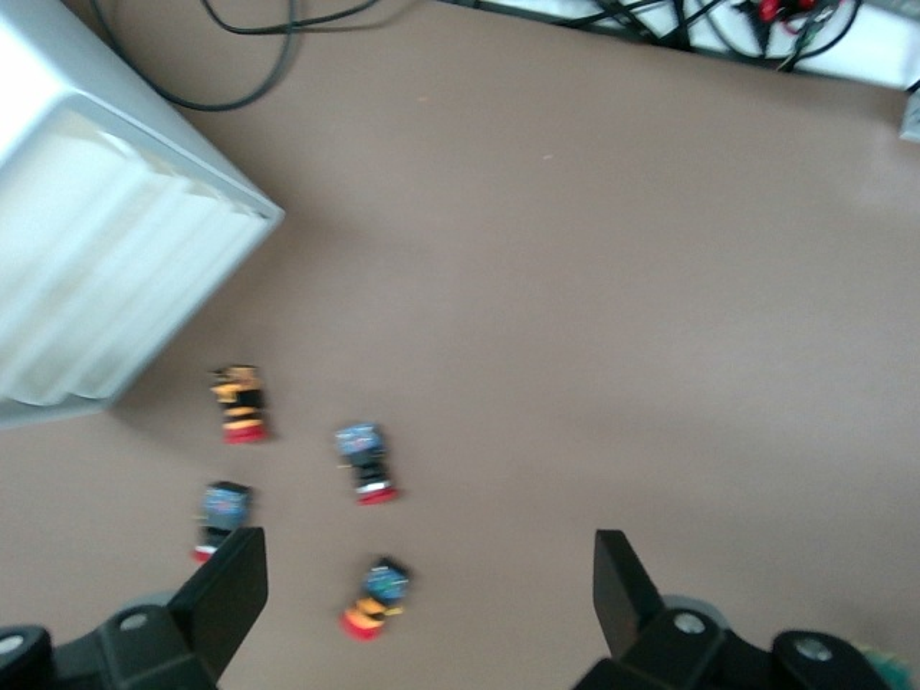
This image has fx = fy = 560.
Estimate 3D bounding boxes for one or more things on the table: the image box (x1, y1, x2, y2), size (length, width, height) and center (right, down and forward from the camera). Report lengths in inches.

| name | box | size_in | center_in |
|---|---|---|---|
| small toy figure | [341, 556, 410, 641] | [3.1, 1.8, 1.2] | [-3.2, 10.0, 21.8] |
| small toy figure | [336, 423, 397, 505] | [3.2, 1.6, 1.2] | [-3.6, 4.6, 21.8] |
| small toy figure | [211, 365, 267, 444] | [3.0, 1.4, 1.5] | [-8.6, 2.3, 22.0] |

